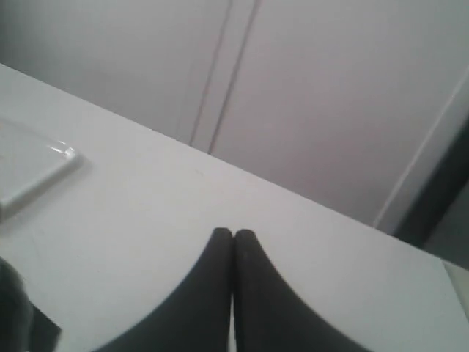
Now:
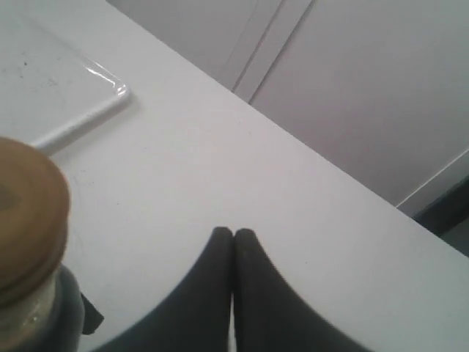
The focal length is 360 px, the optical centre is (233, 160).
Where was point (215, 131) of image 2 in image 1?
[170, 175]
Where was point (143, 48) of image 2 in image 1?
[89, 116]
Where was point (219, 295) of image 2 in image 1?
on the gripper
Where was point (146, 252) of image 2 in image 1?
[113, 295]
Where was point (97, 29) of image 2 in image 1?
[40, 107]
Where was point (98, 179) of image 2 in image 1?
[54, 235]
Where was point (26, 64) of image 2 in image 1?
out of view
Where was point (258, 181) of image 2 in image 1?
[219, 211]
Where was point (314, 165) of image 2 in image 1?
[272, 189]
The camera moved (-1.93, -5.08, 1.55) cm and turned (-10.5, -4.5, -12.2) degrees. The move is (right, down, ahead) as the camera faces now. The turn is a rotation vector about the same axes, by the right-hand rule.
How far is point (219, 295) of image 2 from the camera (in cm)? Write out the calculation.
Same point in image 1: it moves with the camera, so can't triangulate
Estimated depth ~ 7.8 cm
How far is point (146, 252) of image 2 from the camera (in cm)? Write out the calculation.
Same point in image 1: (113, 295)
Lens distortion: small
With the camera's turn undone = (113, 295) rotated by (10.5, 4.5, 12.2) degrees = (131, 199)
Disparity in y = 199 - 252 = -53 px
Pixels from centre = 199 - 160 = 39 px
Depth = (focal length * move down - pixels from centre * move ahead) / disparity = (360 * (-5.08) - 39 * 1.55) / (-53) = (-1828.8 - 60.45) / (-53) = -1889.25 / (-53) = 35.6 cm
